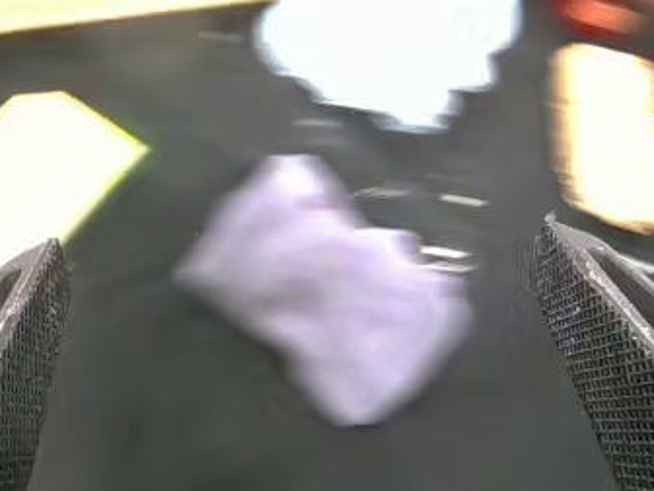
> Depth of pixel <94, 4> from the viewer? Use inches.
14.7
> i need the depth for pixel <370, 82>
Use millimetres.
392
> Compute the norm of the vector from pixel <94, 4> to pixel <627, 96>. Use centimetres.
37.0
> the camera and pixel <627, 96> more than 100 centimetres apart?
No
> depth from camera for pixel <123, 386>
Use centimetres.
28.3
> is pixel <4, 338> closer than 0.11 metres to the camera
Yes
